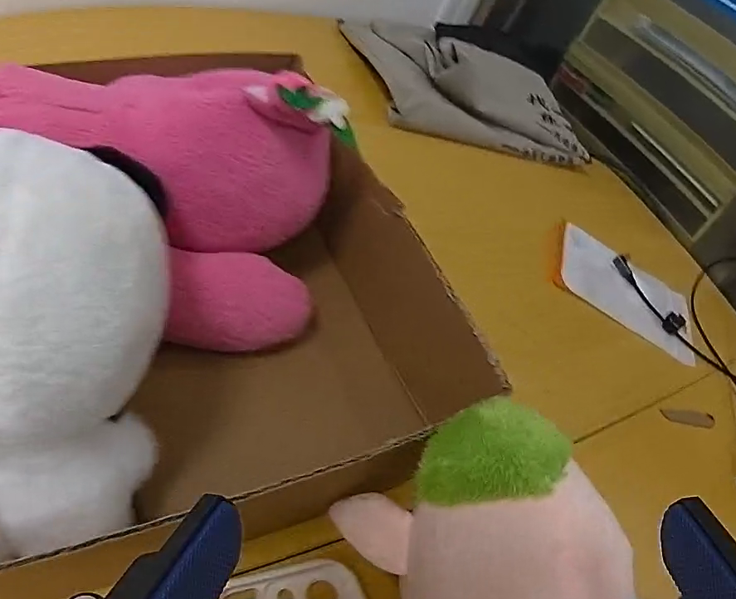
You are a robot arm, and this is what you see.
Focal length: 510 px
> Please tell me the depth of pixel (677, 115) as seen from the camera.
25.4 inches
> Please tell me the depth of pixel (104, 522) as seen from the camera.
6.3 inches
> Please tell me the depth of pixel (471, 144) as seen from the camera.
23.6 inches
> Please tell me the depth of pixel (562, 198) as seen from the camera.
23.1 inches
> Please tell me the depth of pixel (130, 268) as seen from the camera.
6.4 inches
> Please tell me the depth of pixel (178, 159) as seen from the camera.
9.7 inches
